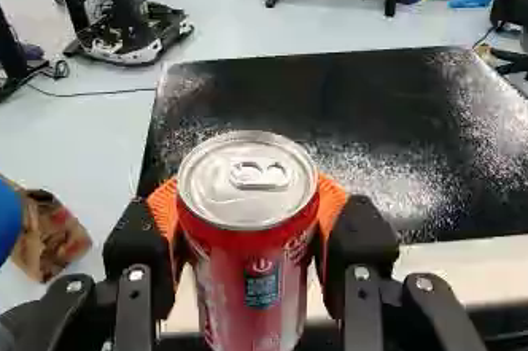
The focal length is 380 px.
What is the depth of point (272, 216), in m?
0.14
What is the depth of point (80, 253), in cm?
117.1
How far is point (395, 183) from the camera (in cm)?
36.2
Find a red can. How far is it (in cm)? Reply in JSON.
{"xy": [247, 183], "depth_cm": 15.0}
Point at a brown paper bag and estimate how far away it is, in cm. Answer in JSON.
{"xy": [56, 239], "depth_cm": 107.9}
